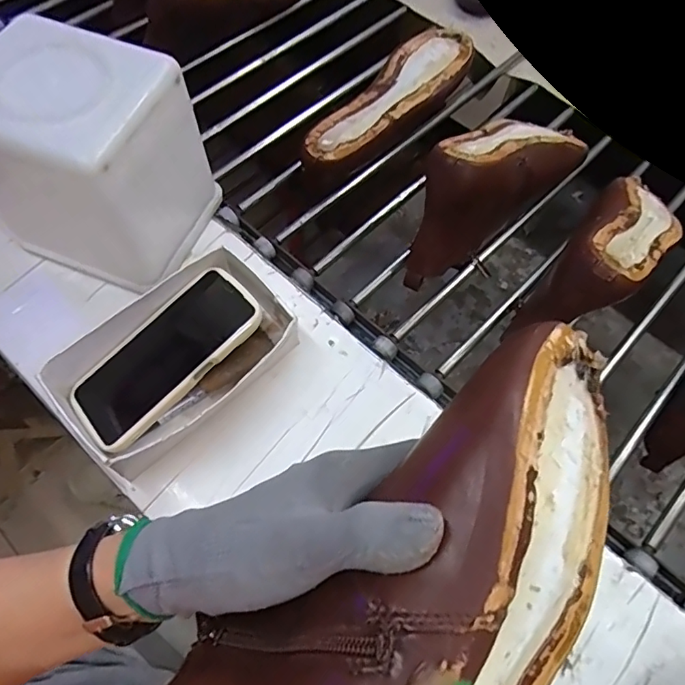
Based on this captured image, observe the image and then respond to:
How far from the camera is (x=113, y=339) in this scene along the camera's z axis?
0.440 meters

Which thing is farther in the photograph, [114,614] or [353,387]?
[353,387]

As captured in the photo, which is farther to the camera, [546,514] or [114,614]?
[114,614]

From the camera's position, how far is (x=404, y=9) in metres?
0.775

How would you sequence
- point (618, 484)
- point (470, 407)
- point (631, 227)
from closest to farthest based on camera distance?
point (470, 407) → point (631, 227) → point (618, 484)

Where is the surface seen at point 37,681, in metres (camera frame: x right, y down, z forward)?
(-0.246, 0.274, 0.418)

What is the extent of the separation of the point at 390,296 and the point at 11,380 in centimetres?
71.7

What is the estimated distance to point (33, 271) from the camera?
0.503 metres

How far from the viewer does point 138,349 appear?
1.506 feet

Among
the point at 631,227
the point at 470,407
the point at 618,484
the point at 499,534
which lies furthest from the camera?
the point at 618,484

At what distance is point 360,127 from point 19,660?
54.5 cm

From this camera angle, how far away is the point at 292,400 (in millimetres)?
456

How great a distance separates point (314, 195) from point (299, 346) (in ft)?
0.708

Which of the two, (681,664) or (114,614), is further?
(681,664)

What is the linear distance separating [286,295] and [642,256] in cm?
32.6

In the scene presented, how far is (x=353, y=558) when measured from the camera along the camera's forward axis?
0.596 feet

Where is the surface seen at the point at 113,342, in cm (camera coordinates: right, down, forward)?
(-19.5, 0.0, 44.2)

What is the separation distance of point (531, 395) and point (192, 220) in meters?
0.403

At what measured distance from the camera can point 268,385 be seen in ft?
1.505

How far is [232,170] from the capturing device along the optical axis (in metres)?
0.632

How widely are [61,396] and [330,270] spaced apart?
0.411 meters

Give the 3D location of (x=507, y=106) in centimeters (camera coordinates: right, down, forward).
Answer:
(22.4, -32.2, 70.6)

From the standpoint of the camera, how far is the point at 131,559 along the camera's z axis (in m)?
0.213
